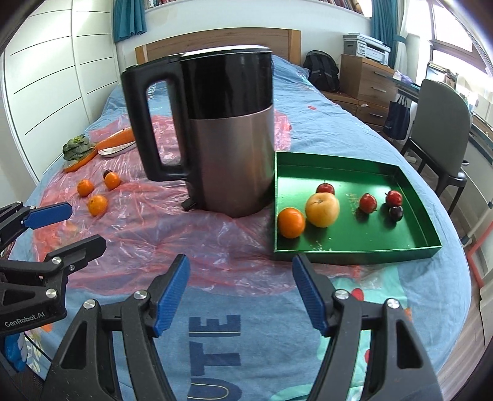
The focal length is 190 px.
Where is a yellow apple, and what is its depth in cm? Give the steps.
Position in the image: (322, 209)
Edge pixels: (322, 192), (322, 228)
Span in the image = 228 − 192 = 36 px
Physical span ≈ 4.9 cm
Distance = focal length × physical span ÷ span in the image = 190 × 4.9 ÷ 36 = 25.9 cm
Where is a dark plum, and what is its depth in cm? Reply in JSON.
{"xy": [395, 213], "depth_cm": 24.3}
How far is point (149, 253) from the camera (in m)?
0.24
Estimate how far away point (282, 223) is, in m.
0.24
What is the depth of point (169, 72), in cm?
14.7
